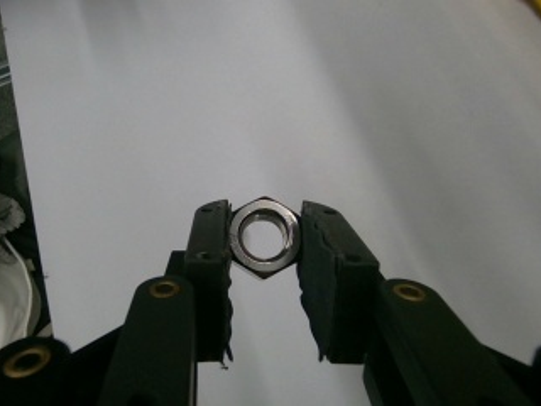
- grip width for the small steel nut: 21 millimetres.
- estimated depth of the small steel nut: 111 millimetres.
